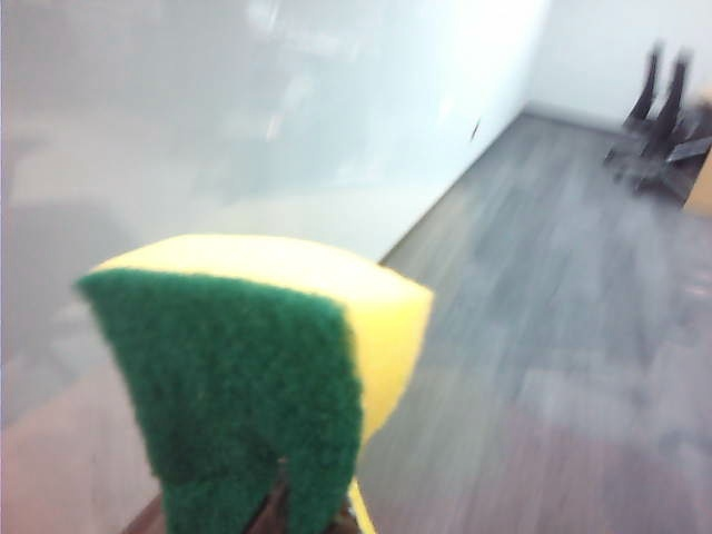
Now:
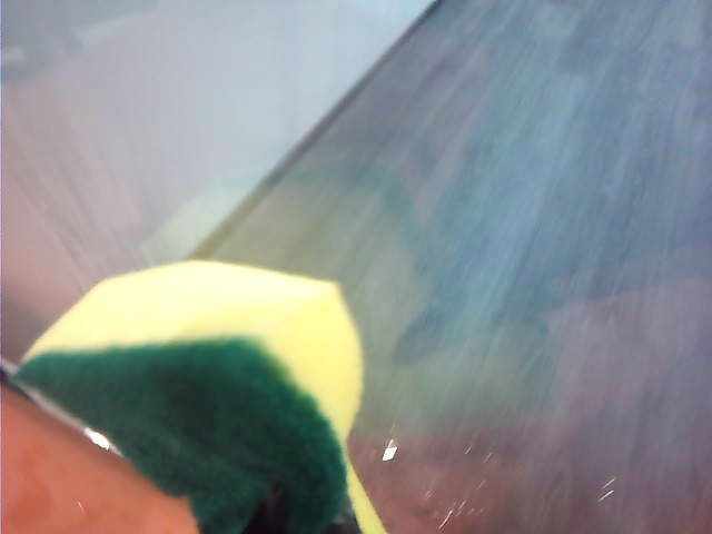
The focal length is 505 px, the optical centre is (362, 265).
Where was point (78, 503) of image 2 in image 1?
out of view
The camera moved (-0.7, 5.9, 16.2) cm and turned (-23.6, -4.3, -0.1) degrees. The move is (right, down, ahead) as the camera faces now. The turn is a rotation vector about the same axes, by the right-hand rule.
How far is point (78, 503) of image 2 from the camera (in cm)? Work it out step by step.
Match in image 1: out of view, so can't triangulate
Depth by eye ≈ 26.2 cm
